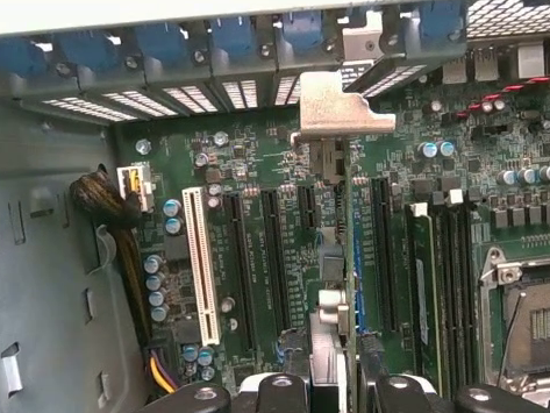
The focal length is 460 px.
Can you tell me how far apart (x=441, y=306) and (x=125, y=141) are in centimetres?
20.0

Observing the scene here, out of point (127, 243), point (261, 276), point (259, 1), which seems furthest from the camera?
point (261, 276)

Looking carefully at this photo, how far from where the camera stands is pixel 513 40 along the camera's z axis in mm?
219

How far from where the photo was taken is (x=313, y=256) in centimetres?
26.0

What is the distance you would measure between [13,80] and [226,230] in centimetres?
13.5

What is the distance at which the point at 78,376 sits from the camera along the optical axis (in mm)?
184

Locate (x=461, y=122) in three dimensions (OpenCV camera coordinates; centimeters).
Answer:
(10.6, -4.8, 25.4)

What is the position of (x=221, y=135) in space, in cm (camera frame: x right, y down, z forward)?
(-2.9, -3.8, 25.1)

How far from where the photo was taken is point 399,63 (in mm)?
150

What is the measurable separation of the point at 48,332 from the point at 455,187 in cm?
21.2

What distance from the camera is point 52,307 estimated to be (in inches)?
6.72

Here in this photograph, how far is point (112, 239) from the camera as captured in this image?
21.6 centimetres

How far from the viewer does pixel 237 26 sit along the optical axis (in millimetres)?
129

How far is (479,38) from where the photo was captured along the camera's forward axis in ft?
0.71

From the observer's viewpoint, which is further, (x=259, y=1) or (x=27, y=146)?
(x=27, y=146)

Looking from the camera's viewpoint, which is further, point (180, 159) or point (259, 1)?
point (180, 159)

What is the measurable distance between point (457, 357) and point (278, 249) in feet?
0.42

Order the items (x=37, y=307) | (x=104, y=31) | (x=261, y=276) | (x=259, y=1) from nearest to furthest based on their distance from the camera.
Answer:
(x=259, y=1) < (x=104, y=31) < (x=37, y=307) < (x=261, y=276)

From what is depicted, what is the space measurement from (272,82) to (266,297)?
136 millimetres

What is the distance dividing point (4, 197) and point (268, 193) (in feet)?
0.42

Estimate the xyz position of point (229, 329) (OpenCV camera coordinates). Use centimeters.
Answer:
(-2.6, 7.0, 26.2)

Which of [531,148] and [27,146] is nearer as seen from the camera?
[27,146]

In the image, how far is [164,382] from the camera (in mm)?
229
